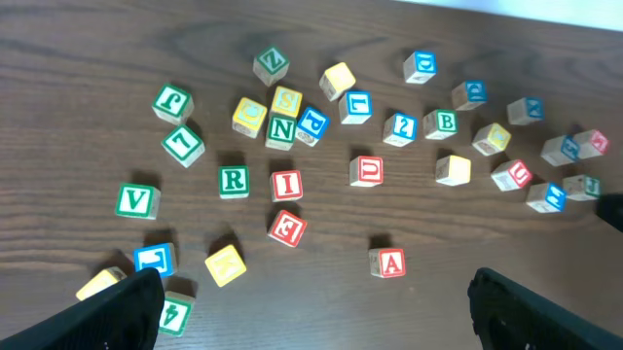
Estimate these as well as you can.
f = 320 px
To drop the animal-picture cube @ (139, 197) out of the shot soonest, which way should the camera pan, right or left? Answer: right
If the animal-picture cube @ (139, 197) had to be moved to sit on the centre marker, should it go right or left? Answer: right
